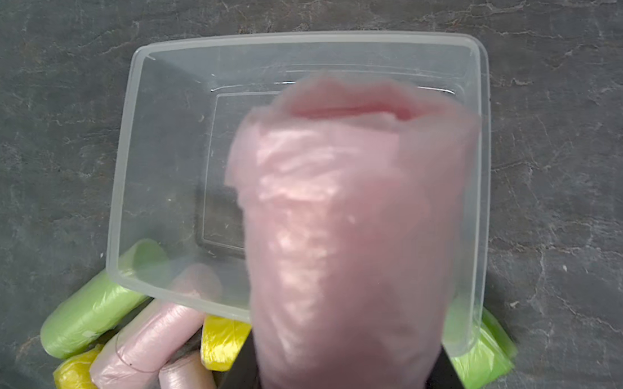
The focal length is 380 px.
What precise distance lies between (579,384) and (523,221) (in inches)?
4.66

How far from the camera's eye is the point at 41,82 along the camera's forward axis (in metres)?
0.51

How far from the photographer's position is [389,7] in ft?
1.13

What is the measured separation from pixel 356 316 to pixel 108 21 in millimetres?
531

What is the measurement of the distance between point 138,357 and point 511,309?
1.116ft

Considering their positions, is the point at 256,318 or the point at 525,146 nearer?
the point at 256,318

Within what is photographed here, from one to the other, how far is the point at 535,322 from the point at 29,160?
59.8 cm

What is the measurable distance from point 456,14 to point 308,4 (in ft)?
0.49

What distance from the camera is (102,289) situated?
0.42 meters

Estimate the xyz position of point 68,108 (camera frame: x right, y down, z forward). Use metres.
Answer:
(-0.305, -0.104, 0.493)

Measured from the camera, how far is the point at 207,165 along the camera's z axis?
42.0 cm

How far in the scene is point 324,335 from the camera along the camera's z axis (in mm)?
67

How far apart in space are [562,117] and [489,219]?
0.326ft

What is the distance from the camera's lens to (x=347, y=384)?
2.72 inches

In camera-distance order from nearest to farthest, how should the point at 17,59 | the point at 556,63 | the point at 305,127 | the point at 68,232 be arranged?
1. the point at 305,127
2. the point at 556,63
3. the point at 68,232
4. the point at 17,59

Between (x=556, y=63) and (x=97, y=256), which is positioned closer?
(x=556, y=63)

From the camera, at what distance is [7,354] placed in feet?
1.72

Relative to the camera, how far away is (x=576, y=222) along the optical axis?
0.29m

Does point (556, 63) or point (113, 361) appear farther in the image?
point (113, 361)

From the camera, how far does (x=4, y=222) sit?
530 millimetres

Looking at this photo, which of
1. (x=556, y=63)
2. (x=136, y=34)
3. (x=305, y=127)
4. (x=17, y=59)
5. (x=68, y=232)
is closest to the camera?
(x=305, y=127)

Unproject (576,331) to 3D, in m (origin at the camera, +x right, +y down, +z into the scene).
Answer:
(0.208, 0.098, 0.298)

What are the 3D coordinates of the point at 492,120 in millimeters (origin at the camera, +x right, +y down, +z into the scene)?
(158, -60, 314)
